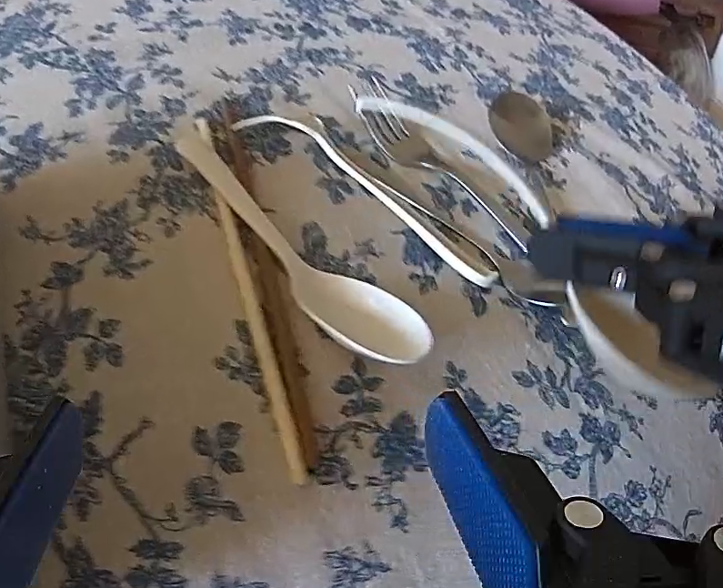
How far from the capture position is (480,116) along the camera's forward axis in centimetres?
32.9

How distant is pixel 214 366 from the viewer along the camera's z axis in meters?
0.193

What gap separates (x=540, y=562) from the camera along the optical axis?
7.5cm

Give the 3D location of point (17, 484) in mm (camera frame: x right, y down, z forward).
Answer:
(-55, 33, 75)

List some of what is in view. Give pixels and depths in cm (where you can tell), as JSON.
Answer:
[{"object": "beige spoon", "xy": [349, 313], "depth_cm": 21.0}, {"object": "metal spoon", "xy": [522, 122], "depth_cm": 31.1}, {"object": "paddle", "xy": [613, 340]}, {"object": "blue-flowered cloth", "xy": [167, 22], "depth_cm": 34.3}, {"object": "fork", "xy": [404, 145], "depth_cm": 29.3}]

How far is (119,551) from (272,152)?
19.7 cm

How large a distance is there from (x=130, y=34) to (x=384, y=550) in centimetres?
34.3

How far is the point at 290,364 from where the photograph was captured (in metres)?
0.199

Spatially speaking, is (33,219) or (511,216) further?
(511,216)

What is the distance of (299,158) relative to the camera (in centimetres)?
27.1

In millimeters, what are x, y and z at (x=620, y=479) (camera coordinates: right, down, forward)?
(104, 72, 196)

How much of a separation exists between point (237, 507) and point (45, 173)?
0.599 ft

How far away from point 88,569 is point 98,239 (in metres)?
0.136

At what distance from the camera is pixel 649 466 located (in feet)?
0.660

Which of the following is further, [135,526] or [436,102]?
[436,102]

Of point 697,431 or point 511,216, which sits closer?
point 697,431

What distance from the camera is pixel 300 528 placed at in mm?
164

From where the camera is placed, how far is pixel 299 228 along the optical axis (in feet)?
0.793
